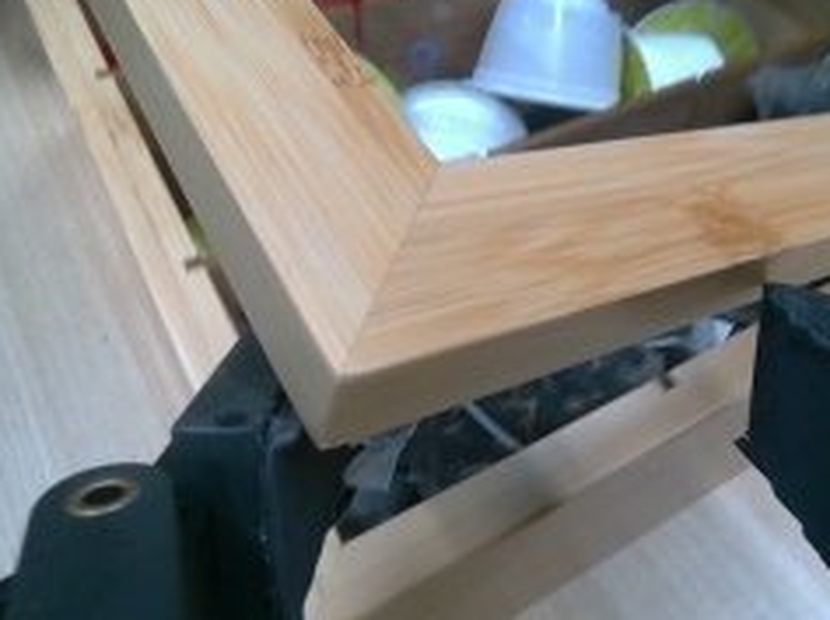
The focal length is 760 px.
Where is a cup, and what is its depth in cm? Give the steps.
Pixel: (551, 47)
Edge pixels: (487, 32), (622, 51)
Apparent size = sqrt((622 - 487)^2 + (51 - 32)^2) = 136 px
Actual size: about 4.1 cm
Depth = focal length * actual size / apparent size = 760 * 4.1 / 136 = 22.9 cm
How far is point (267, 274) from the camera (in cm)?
7.4
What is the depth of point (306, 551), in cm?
7.6
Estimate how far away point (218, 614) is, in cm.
7.0
